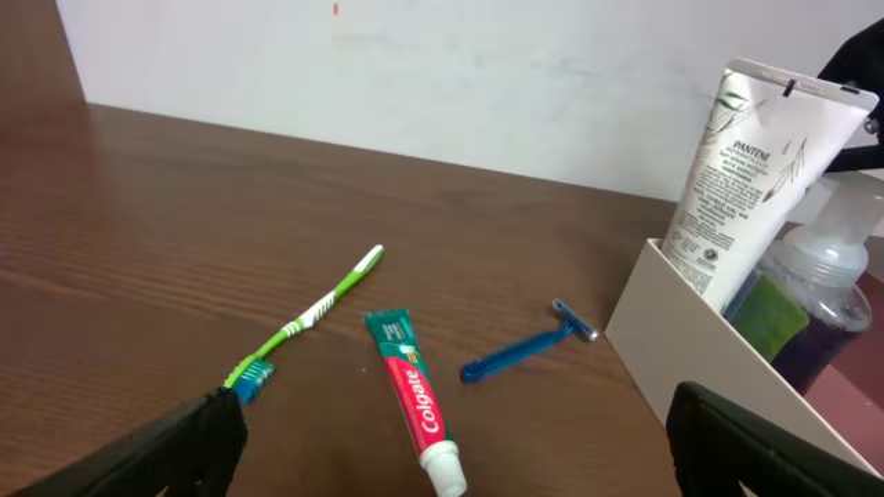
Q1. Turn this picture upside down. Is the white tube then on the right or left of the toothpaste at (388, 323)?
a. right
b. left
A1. b. left

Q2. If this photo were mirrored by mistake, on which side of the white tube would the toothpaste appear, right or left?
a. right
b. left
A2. a. right

